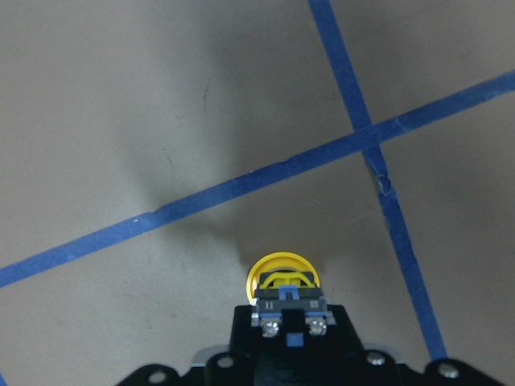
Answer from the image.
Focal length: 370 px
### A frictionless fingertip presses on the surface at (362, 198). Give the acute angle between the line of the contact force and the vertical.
0 deg

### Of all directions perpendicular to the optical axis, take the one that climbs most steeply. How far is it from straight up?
81 deg

